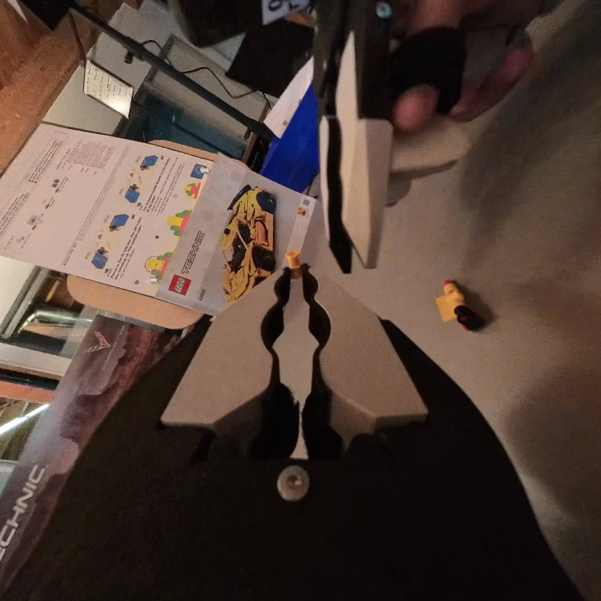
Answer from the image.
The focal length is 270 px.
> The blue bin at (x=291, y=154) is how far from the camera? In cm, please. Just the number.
52.4
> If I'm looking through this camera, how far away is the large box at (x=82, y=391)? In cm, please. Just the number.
39.7
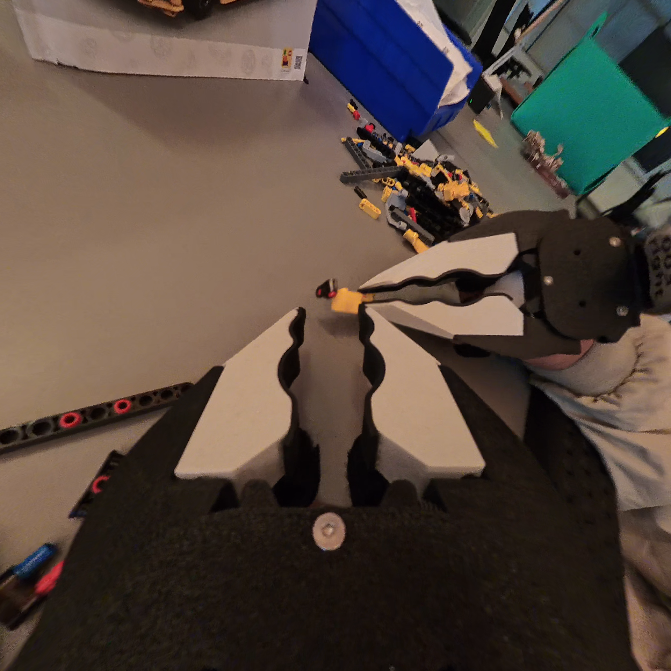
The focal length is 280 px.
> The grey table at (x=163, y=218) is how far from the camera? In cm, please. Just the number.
17.4
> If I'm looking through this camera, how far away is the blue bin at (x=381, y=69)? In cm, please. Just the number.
37.1
